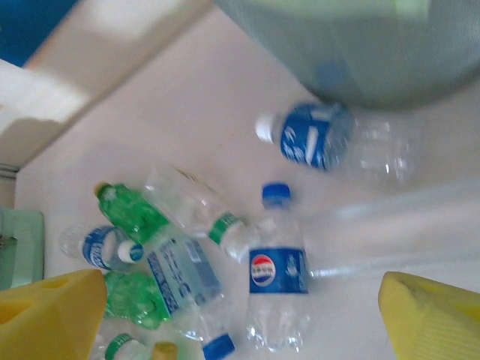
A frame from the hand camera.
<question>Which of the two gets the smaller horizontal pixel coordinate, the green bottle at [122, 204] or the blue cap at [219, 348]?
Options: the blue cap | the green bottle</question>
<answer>the green bottle</answer>
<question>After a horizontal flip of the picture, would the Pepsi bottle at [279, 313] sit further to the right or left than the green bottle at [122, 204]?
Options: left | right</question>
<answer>left</answer>
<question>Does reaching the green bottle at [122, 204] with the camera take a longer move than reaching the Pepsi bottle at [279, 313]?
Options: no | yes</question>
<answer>yes</answer>
